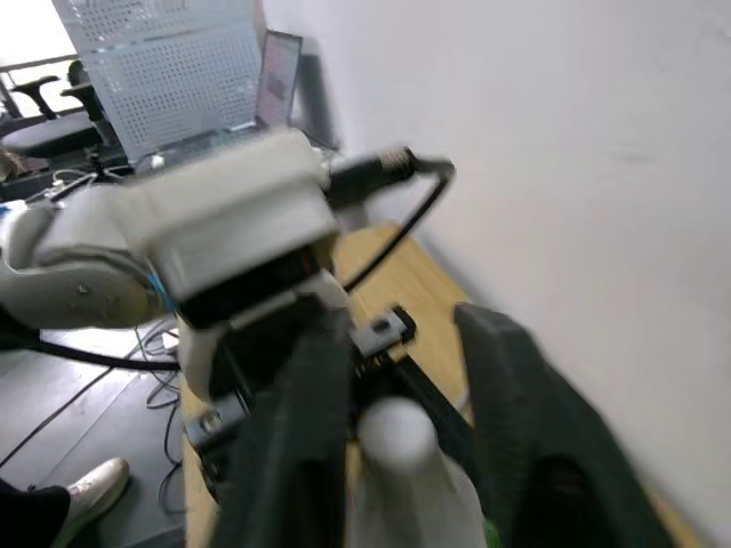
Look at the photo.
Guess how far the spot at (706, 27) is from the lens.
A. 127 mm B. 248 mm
B. 248 mm
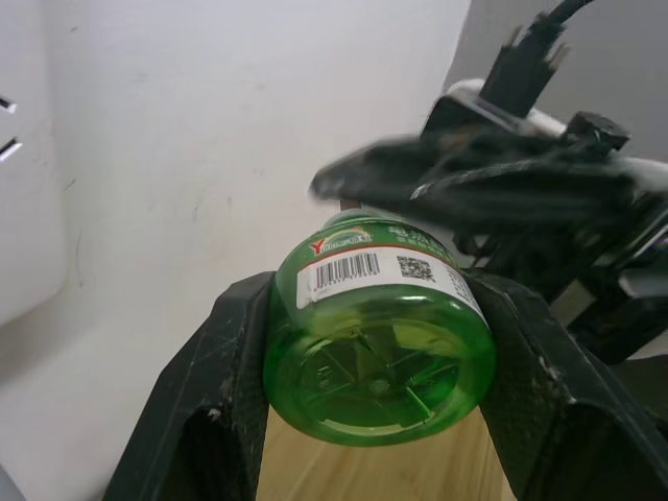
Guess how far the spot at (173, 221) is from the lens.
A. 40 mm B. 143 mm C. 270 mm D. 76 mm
C. 270 mm
